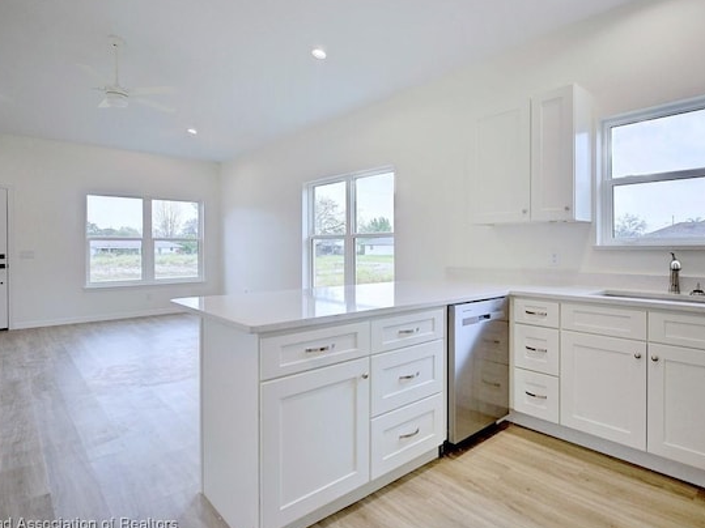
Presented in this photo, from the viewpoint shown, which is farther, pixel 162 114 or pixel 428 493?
pixel 162 114

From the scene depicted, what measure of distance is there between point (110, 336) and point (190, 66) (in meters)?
3.71

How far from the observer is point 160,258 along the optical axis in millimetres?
6946

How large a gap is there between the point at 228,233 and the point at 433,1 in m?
5.59

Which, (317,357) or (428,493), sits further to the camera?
(428,493)

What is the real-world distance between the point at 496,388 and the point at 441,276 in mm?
1423

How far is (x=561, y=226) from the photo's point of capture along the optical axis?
9.48ft

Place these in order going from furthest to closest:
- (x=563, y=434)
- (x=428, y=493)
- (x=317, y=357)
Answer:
(x=563, y=434) > (x=428, y=493) > (x=317, y=357)

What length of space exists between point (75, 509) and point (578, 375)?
264 centimetres

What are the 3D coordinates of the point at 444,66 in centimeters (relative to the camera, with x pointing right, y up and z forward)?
(83, 178, 347)

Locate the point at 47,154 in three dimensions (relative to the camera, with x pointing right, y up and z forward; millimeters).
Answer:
(-4518, 1623, 5837)

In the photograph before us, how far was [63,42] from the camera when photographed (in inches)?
122

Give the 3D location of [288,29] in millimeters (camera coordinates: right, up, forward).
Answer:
(-475, 1753, 2897)

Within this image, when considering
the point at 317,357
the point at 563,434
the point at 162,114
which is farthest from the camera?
the point at 162,114

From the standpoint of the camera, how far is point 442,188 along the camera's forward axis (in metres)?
3.69

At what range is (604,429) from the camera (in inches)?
84.4

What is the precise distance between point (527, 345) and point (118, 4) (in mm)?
3508

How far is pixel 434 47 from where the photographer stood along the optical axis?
3.16 meters

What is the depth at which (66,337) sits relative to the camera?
17.0ft

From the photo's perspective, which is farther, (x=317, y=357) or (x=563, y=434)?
(x=563, y=434)

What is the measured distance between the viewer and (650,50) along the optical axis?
2.48 m

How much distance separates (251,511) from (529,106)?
289 centimetres

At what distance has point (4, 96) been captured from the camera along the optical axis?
419 cm
